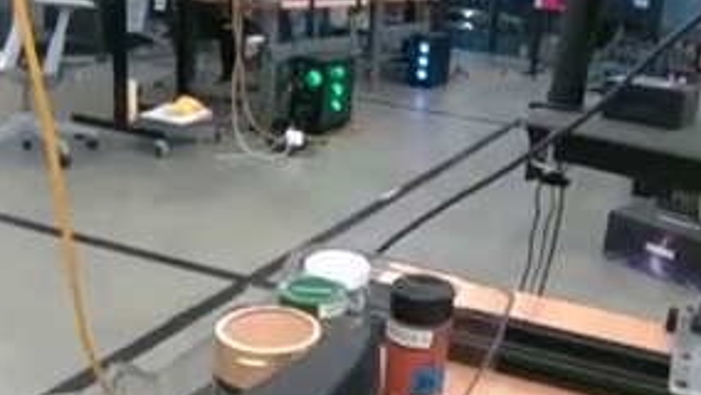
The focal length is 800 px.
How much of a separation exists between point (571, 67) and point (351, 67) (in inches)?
151.72

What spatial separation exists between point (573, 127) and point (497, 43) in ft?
15.99

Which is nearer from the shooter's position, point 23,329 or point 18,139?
point 23,329

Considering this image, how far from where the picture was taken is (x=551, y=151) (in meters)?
1.05

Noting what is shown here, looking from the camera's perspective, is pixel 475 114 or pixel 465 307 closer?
pixel 465 307

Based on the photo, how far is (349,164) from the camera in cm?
424.8

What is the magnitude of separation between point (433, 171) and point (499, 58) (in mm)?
1951

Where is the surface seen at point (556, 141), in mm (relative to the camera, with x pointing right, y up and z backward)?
(274, 74, -1036)

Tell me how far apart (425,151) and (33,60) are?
3.54m

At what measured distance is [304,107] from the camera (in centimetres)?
469.3

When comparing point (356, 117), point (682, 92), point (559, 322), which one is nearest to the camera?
point (559, 322)

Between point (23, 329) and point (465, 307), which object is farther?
point (23, 329)

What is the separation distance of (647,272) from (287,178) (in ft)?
5.78

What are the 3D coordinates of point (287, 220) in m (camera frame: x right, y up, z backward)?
(-0.245, -0.097, -3.382)

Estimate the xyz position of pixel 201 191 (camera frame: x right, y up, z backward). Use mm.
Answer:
(-638, 27, -3663)

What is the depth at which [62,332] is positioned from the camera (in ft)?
7.99

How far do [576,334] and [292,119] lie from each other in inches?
159.97

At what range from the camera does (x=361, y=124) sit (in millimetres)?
5124

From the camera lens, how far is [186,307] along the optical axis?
2631 millimetres

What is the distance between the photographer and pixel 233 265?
9.628 ft

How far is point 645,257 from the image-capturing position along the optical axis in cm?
310.2

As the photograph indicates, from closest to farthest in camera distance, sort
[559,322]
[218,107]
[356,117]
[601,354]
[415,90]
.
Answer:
[601,354], [559,322], [218,107], [356,117], [415,90]

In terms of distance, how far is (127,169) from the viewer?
3.90m
